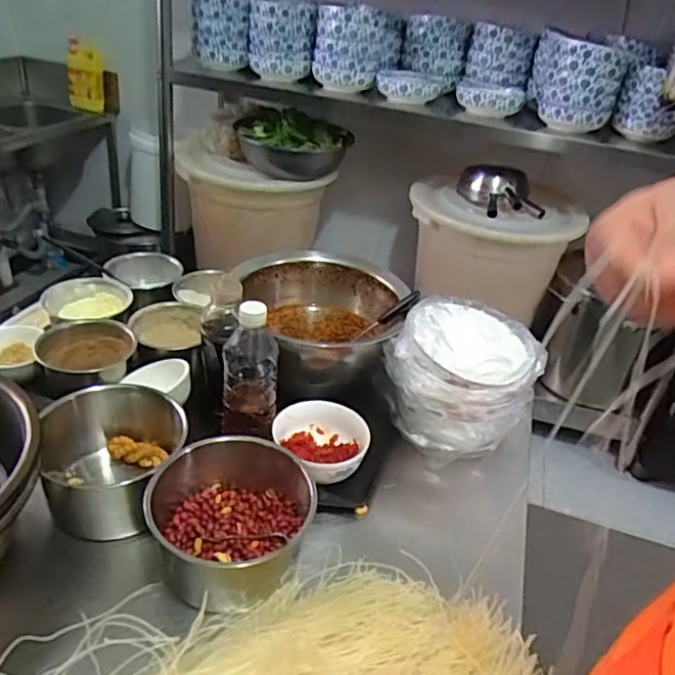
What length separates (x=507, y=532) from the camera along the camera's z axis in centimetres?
96.1

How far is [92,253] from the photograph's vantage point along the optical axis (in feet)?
8.166

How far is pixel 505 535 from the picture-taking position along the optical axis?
3.149 ft

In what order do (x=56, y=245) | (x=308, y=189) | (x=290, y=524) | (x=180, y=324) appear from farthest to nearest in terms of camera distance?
1. (x=56, y=245)
2. (x=308, y=189)
3. (x=180, y=324)
4. (x=290, y=524)

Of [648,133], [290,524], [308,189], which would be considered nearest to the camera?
[290,524]

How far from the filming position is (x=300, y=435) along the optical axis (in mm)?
822

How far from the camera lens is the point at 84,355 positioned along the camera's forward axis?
0.885 meters

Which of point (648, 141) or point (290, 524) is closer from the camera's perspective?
point (290, 524)

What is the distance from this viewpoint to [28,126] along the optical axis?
197.6 cm

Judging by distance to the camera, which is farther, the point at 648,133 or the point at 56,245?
the point at 56,245

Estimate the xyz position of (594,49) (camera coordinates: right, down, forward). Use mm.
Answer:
(601, -673, 1417)

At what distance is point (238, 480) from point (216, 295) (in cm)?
23.1

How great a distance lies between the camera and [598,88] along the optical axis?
57.13 inches

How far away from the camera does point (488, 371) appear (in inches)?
29.77

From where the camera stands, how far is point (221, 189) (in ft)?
5.523

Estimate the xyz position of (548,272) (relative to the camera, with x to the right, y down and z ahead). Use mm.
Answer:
(612, -188, 1758)

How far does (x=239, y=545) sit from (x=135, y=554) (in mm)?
123

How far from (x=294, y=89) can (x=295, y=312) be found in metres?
0.909

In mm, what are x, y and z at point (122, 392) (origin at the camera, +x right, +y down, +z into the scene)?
(-276, 70, 778)

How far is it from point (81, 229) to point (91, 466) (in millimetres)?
1956

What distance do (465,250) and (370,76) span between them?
20.87 inches

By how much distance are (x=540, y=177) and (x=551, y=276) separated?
287 mm

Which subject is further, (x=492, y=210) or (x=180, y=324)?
(x=492, y=210)
